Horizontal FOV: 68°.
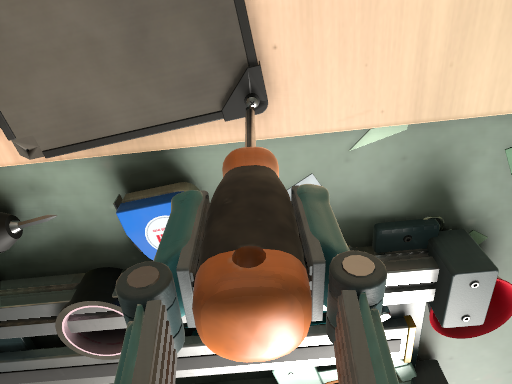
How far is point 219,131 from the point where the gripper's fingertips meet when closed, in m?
0.19

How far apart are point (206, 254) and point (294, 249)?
0.97 inches

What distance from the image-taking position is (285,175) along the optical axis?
339 mm

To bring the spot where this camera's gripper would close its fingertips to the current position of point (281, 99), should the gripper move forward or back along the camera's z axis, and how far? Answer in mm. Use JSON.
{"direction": "forward", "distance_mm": 160}

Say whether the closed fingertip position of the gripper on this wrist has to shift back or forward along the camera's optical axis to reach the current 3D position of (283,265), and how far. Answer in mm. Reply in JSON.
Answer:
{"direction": "back", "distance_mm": 39}

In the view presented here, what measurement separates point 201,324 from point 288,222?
0.132 feet

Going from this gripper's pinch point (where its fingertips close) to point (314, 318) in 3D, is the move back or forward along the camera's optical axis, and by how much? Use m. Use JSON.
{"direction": "back", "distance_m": 0.020}

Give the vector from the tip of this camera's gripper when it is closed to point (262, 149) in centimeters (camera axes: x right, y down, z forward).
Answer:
(0.4, -3.5, 3.6)

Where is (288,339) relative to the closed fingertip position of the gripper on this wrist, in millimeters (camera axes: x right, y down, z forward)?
(10, 22, -38)

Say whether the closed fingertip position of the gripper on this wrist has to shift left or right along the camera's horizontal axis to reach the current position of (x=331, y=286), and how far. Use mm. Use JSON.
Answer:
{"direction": "right", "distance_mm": 22}

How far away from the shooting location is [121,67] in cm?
27.1

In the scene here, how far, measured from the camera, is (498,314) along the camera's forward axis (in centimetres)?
39.1

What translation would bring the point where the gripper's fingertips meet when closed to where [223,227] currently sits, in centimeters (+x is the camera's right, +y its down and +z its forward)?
(-0.8, -0.6, -2.3)

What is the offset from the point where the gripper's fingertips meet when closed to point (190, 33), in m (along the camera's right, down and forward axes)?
(-0.043, -0.125, 0.125)

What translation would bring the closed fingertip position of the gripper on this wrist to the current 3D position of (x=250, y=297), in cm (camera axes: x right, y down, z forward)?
(0.0, 0.9, -4.5)

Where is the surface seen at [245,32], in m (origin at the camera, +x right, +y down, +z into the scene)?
(-0.007, -0.109, 0.260)

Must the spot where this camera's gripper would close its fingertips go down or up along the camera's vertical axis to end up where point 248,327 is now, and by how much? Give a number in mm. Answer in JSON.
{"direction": "down", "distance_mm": 17}

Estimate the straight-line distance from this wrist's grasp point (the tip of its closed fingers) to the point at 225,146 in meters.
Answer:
0.20

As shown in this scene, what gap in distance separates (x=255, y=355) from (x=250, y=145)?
0.12 meters

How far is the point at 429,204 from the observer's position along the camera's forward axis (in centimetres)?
35.8
